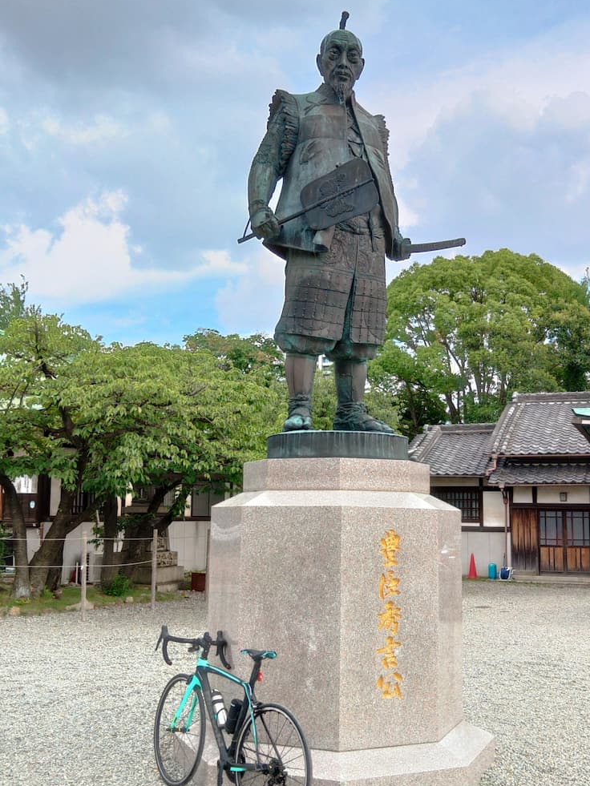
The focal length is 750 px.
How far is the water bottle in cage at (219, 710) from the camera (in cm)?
395.3
